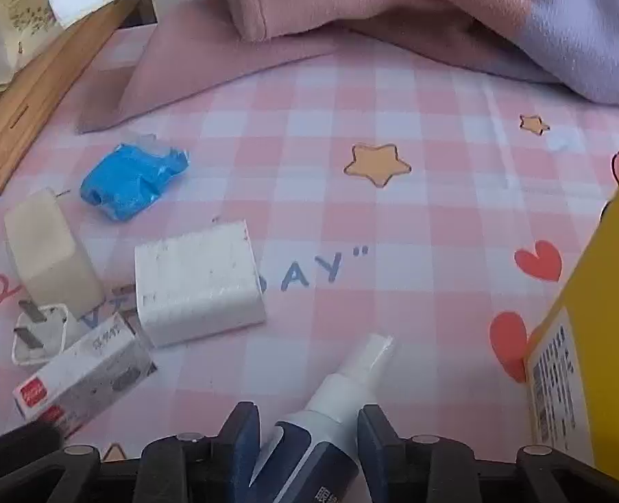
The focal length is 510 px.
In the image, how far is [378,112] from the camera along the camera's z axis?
0.307m

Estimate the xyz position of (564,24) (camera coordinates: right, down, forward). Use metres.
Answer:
(0.160, -0.147, 0.274)

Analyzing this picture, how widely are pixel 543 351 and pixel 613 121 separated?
216 mm

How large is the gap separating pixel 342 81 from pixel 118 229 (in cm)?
17.4

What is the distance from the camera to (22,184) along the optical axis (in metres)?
0.294

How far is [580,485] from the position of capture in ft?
0.245

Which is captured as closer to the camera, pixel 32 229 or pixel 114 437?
pixel 114 437

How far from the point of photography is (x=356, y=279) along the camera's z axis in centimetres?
23.2

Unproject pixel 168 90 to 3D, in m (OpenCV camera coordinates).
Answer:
(-0.091, -0.106, 0.315)

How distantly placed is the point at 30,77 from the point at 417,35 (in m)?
0.271

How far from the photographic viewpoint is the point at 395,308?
22.1 centimetres

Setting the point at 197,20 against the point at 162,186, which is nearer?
the point at 162,186

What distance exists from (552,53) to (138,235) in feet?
0.896

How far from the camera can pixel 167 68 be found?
0.308 metres

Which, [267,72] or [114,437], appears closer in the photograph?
[114,437]

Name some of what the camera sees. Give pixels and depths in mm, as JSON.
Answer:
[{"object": "spray bottle", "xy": [323, 442], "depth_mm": 121}]

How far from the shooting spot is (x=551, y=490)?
71mm

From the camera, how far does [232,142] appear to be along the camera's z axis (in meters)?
0.298
